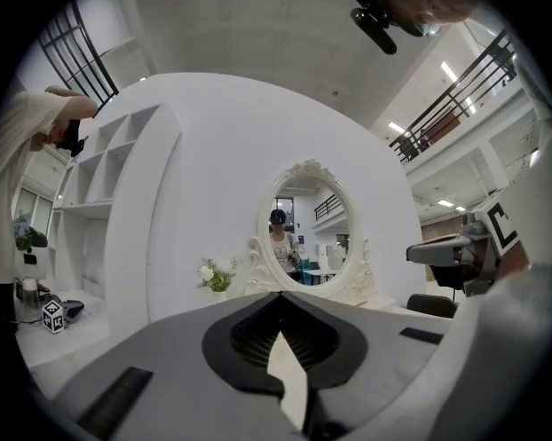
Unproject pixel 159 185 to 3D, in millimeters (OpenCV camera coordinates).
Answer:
(-659, -203, 608)

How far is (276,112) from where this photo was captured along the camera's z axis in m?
0.88

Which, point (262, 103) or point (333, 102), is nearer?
point (262, 103)

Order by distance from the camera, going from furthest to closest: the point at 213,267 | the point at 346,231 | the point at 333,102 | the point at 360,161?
the point at 333,102 > the point at 360,161 > the point at 346,231 > the point at 213,267

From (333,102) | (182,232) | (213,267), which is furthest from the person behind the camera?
(333,102)

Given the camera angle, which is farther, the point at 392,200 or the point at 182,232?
the point at 392,200

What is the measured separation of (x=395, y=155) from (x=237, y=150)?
1442 millimetres

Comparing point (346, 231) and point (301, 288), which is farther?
point (346, 231)

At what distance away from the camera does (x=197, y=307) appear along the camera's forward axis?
0.50m

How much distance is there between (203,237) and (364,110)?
5383mm

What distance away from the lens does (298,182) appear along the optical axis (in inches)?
28.53

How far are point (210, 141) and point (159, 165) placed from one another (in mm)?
341

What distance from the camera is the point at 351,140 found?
907mm

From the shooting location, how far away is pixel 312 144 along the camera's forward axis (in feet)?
2.70

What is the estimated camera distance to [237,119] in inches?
31.95

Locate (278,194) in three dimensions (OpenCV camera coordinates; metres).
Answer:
(0.011, -0.132, 0.677)

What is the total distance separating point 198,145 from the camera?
2.350ft

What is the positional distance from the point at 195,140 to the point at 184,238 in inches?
24.74

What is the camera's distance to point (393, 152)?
3.263 feet

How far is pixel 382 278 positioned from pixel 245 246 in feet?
2.56

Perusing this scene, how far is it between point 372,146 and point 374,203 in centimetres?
61.1

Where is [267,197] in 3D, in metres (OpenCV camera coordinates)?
(-0.040, -0.110, 0.632)

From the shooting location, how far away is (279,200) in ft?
2.31
